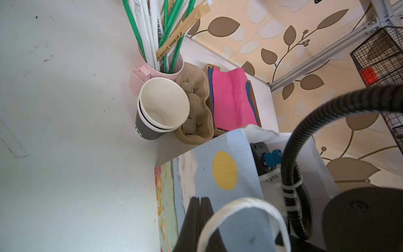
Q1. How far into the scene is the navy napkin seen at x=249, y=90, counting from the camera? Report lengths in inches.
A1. The camera is 19.8 in from the navy napkin seen at x=249, y=90.

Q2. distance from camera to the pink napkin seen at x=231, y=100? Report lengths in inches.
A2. The depth is 18.0 in.

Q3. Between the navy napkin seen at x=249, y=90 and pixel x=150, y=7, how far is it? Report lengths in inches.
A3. Best guess: 14.9 in.

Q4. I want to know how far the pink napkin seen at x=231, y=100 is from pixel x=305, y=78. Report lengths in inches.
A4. roughly 18.9 in

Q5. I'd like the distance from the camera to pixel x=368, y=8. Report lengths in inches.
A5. Pixel x=368, y=8 sits about 18.3 in away.

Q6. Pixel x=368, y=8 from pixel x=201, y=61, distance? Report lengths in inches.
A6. Straight line: 22.4 in.

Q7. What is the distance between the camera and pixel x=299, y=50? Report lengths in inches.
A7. About 24.0 in.

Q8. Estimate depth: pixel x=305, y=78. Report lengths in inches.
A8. Maybe 26.7 in.

